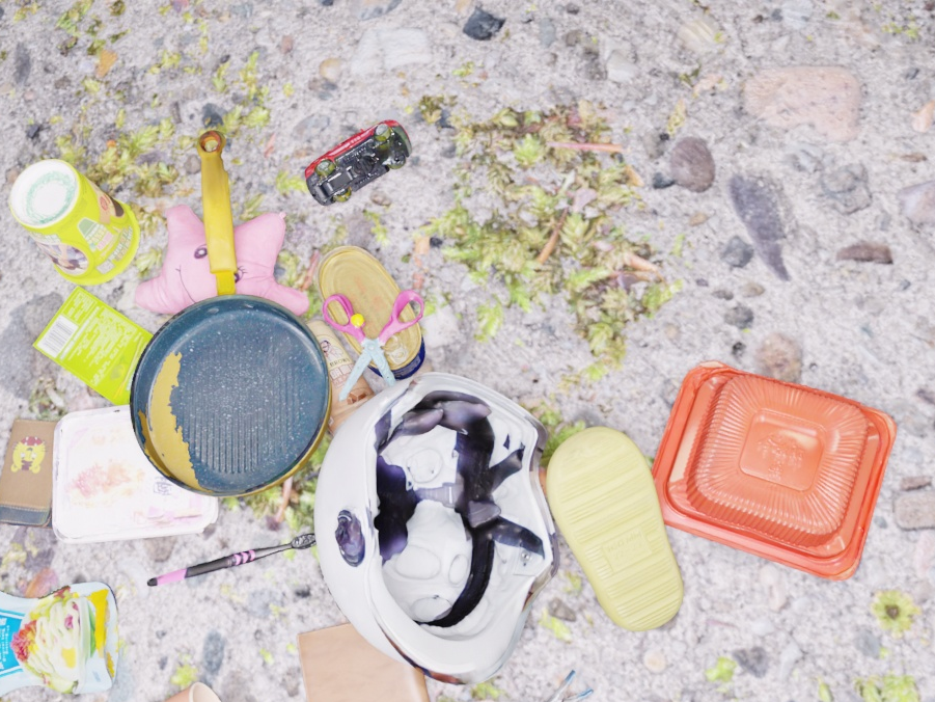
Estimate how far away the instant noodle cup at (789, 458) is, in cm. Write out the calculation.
Endpoints: (662, 434), (876, 506)
True span: about 19.8 cm
Span in pixels = sqrt((876 - 662)^2 + (506 - 434)^2) = 226 px
Focal length: about 950 px
Distance = focal length * true span / span in pixels = 950 * 19.8 / 226 = 83.2 cm
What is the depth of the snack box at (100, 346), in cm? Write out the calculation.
Endpoints: (35, 339), (128, 403)
True span: about 12.2 cm
Span in pixels = sqrt((128 - 35)^2 + (403 - 339)^2) = 113 px
Distance = focal length * true span / span in pixels = 950 * 12.2 / 113 = 102.6 cm
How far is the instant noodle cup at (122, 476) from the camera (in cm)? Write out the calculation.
Endpoints: (51, 499), (218, 499)
True span: about 17.0 cm
Span in pixels = 218 - 51 = 167 px
Distance = focal length * true span / span in pixels = 950 * 17.0 / 167 = 96.7 cm
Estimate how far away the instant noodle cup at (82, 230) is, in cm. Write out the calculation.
Endpoints: (31, 164), (121, 273)
True span: about 15.4 cm
Span in pixels = sqrt((121 - 31)^2 + (273 - 164)^2) = 141 px
Distance = focal length * true span / span in pixels = 950 * 15.4 / 141 = 103.8 cm
